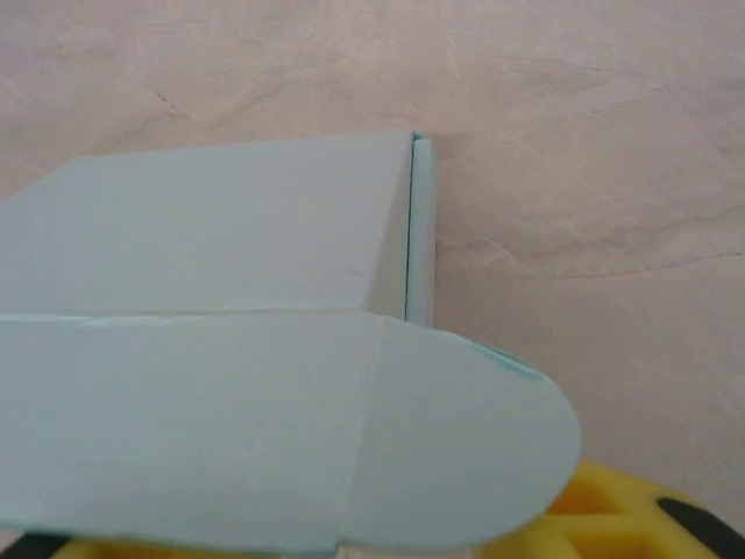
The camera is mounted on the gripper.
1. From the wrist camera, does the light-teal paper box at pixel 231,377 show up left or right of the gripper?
That's left.
